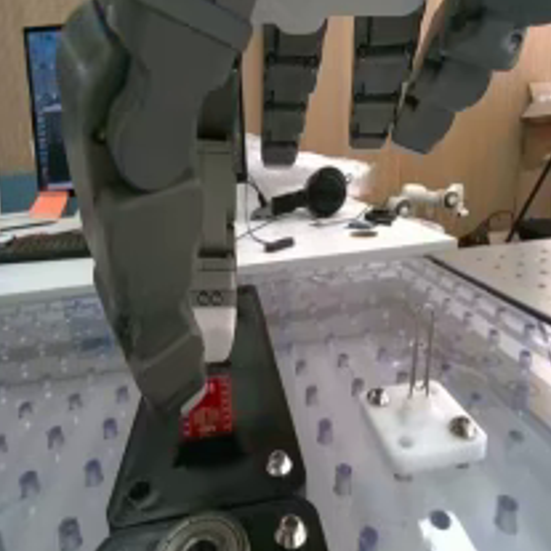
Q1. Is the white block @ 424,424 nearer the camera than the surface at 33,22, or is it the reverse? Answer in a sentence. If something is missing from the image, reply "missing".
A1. The white block @ 424,424 is in front.

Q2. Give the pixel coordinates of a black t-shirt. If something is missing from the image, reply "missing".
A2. missing

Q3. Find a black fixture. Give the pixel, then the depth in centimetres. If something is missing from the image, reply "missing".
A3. 262,411, 16.4 centimeters

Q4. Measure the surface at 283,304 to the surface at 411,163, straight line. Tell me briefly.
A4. Somewhere around 271.0 centimeters.

